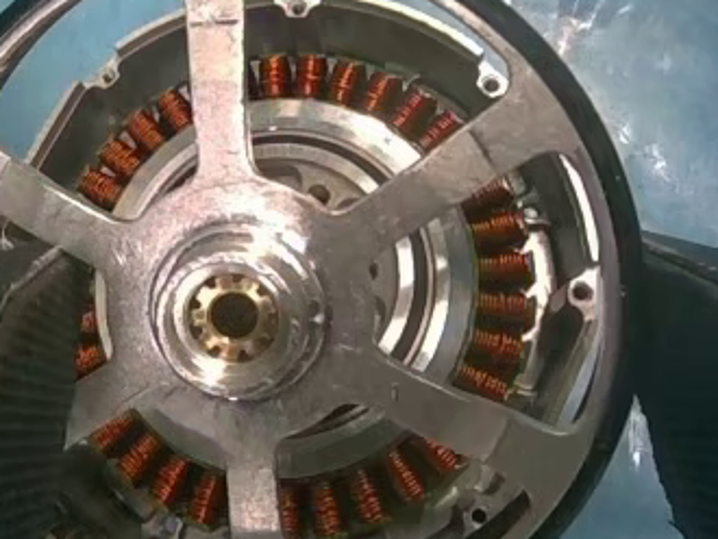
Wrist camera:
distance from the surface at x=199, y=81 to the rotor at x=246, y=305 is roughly 2.4 cm
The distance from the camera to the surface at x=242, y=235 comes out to 8.8 cm.
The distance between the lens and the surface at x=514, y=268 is 11.2 cm.
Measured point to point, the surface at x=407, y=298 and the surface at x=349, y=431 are 2.0 cm apart.
